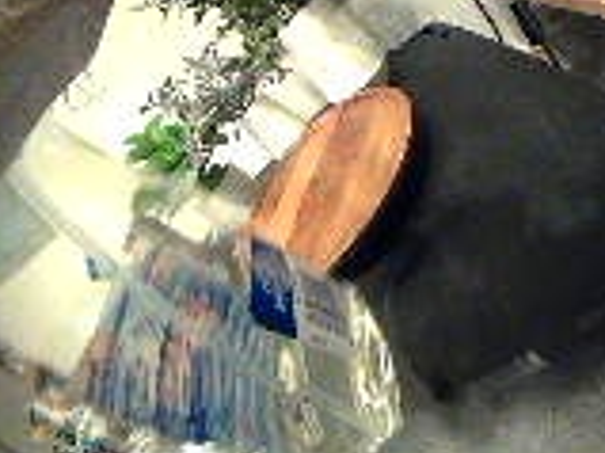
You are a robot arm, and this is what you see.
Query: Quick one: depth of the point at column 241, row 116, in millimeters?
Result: Approx. 407mm.
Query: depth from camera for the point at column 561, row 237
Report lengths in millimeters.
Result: Approx. 112mm.
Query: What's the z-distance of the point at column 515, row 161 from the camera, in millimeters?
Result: Approx. 158mm.
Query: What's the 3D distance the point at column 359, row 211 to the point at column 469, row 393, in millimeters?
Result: Approx. 150mm.
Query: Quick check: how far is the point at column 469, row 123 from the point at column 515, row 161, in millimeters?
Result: Approx. 73mm.
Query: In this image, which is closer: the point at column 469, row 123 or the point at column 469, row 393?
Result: The point at column 469, row 393.
